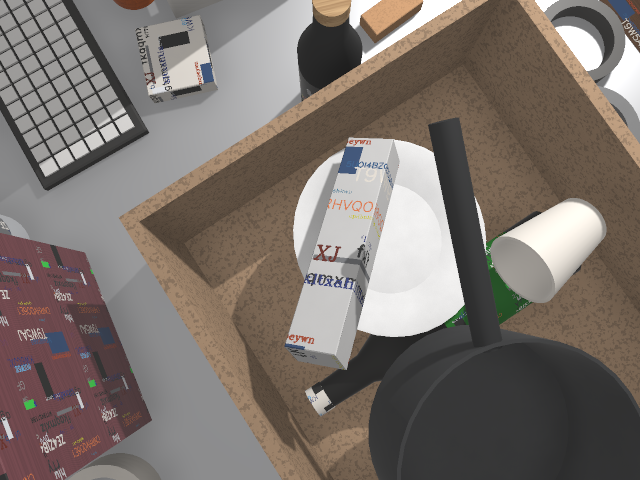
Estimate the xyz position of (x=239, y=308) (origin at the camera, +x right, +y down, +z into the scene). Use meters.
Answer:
(-0.088, 0.075, 0.658)

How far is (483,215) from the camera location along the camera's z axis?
2.196 ft

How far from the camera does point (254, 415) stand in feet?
1.584

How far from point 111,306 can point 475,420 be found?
398 millimetres

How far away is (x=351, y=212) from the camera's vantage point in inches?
20.32

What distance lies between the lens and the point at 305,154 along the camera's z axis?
631 millimetres

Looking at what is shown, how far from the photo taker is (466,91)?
0.685m

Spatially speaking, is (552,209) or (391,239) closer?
(552,209)

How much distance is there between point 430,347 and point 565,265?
136mm

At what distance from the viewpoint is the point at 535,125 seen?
0.621m

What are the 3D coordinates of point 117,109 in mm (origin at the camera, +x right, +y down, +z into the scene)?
(-225, -145, 669)

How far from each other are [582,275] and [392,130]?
0.865 feet

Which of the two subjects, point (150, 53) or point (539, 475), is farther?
point (150, 53)

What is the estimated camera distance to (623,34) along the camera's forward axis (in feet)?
2.200

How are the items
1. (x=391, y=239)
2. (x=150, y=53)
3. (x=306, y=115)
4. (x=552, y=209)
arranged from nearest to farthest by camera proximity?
1. (x=306, y=115)
2. (x=552, y=209)
3. (x=391, y=239)
4. (x=150, y=53)

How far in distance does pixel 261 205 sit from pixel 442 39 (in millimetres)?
259

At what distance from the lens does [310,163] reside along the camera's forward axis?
676mm
